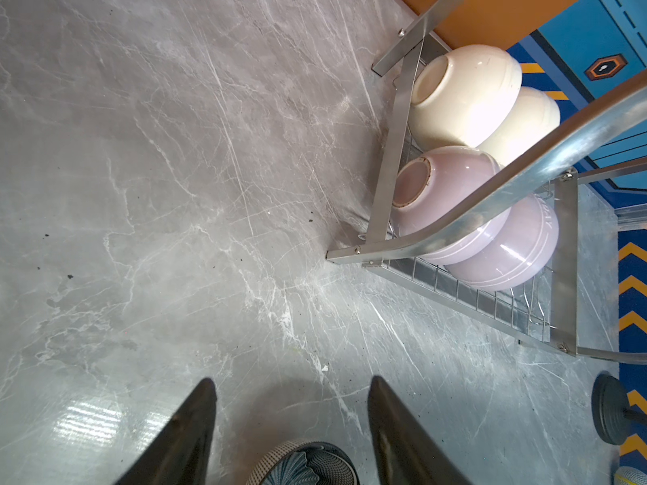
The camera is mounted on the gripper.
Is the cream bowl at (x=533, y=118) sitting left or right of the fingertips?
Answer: right
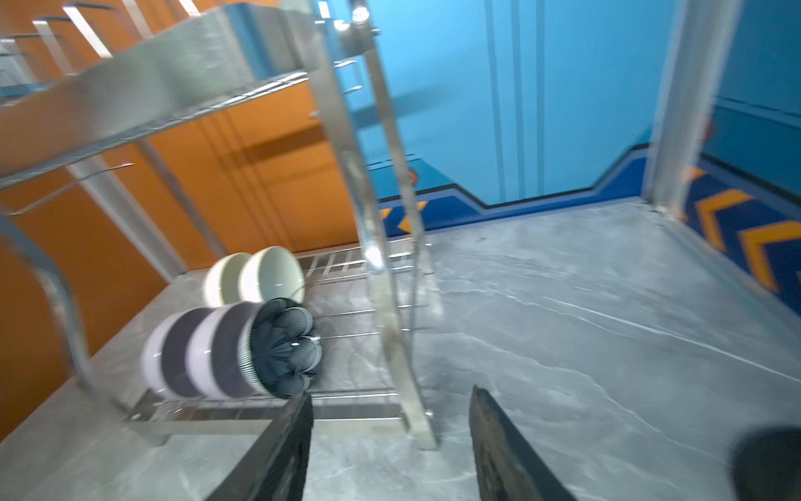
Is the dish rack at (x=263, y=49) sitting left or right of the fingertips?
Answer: left
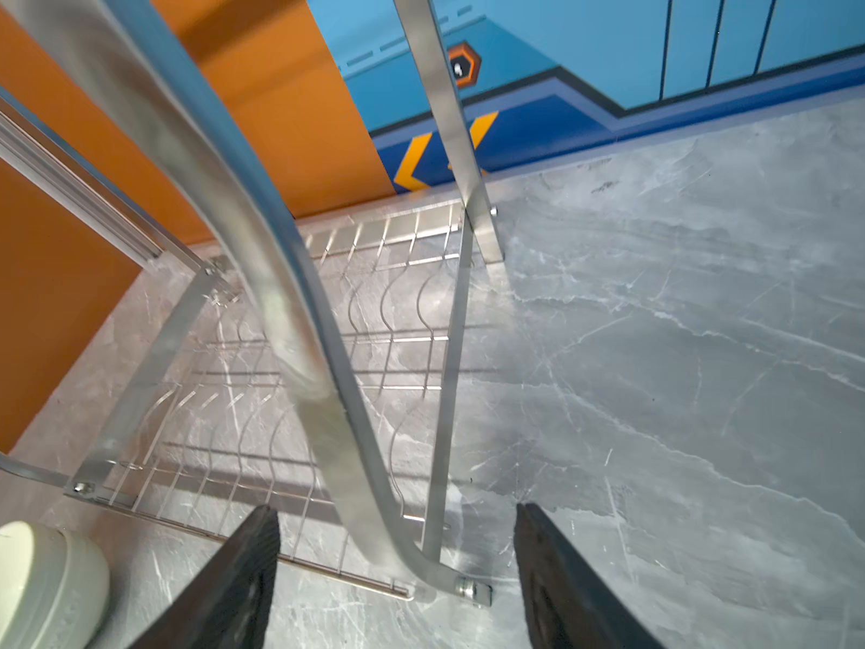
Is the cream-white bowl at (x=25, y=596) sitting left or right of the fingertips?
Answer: left
